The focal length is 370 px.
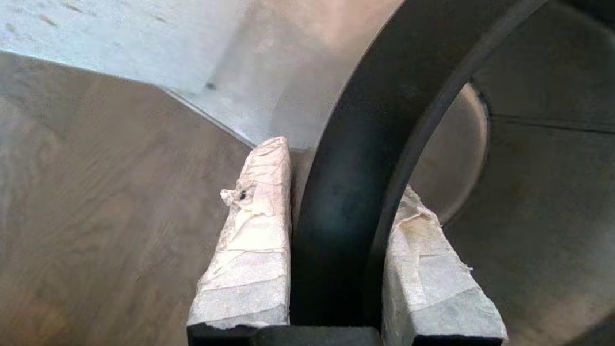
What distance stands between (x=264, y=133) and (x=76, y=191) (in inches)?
10.98

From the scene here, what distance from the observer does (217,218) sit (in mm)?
475

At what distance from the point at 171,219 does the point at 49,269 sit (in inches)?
8.29

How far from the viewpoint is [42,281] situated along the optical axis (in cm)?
52.2

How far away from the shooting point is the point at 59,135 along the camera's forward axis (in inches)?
19.45

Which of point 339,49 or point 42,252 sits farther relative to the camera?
point 42,252

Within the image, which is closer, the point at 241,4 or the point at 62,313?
the point at 241,4

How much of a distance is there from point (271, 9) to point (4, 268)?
0.538 metres

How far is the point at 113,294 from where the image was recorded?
0.504 m

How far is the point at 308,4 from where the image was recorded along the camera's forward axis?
0.443 m

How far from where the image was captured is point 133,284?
498 mm

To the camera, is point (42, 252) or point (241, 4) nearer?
point (241, 4)

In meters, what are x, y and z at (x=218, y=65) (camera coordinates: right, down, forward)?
(-0.111, -0.133, 0.455)

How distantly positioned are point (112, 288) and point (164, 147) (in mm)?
214

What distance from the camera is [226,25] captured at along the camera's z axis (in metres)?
0.442

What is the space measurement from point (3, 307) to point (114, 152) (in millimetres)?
311

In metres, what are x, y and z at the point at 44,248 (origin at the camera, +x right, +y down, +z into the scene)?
(-0.379, 0.108, 0.515)

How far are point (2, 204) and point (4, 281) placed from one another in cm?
11.8

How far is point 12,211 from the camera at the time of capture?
518mm

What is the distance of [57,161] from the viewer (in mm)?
498

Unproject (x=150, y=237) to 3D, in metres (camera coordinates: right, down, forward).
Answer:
(-0.212, 0.087, 0.489)
